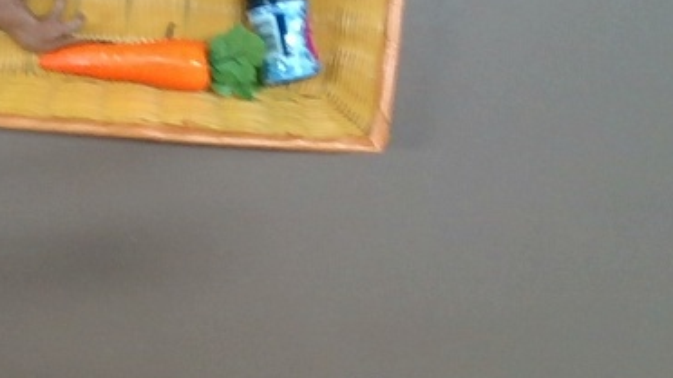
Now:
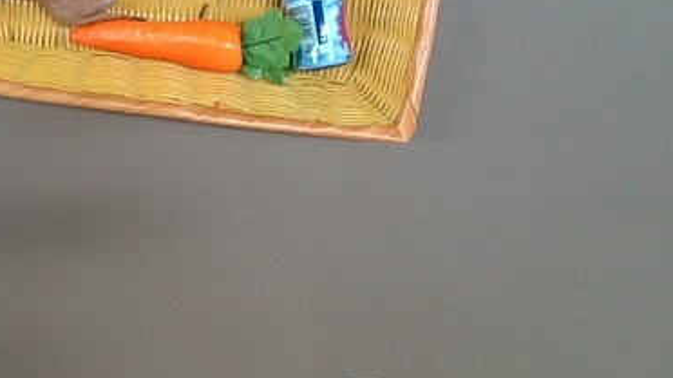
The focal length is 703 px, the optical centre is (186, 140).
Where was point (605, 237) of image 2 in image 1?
[595, 240]
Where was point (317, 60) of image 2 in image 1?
[285, 74]
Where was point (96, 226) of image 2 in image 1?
[73, 252]
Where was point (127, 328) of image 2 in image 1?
[110, 354]
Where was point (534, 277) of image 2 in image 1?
[525, 285]
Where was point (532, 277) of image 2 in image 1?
[523, 285]
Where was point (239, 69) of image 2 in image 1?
[208, 87]
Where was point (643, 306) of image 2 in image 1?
[640, 310]
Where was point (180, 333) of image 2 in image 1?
[163, 357]
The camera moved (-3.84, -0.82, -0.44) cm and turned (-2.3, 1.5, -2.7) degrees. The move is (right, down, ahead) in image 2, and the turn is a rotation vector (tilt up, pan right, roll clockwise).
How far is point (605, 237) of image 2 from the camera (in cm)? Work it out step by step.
Same point in image 1: (595, 240)
Lens distortion: small
With the camera's turn undone = (595, 240) rotated by (2.3, -1.5, 2.7) degrees = (564, 228)
Disparity in x = 564 - 605 = -41 px
Pixels from centre = 564 - 186 = 378 px
Depth = (focal length * move right - pixels from centre * move ahead) / disparity = (703 * (-3.84) - 378 * (-0.44)) / (-41) = (-2699.52 - (-166.32)) / (-41) = -2533.2 / (-41) = 61.8 cm
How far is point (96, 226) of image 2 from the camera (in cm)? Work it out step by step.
Same point in image 1: (73, 252)
Lens distortion: small
With the camera's turn undone = (73, 252) rotated by (2.3, -1.5, 2.7) degrees = (50, 218)
Disparity in x = 50 - 96 = -46 px
Pixels from centre = 50 - 186 = -136 px
Depth = (focal length * move right - pixels from centre * move ahead) / disparity = (703 * (-3.84) - (-136) * (-0.44)) / (-46) = (-2699.52 - 59.84) / (-46) = -2759.36 / (-46) = 60.0 cm
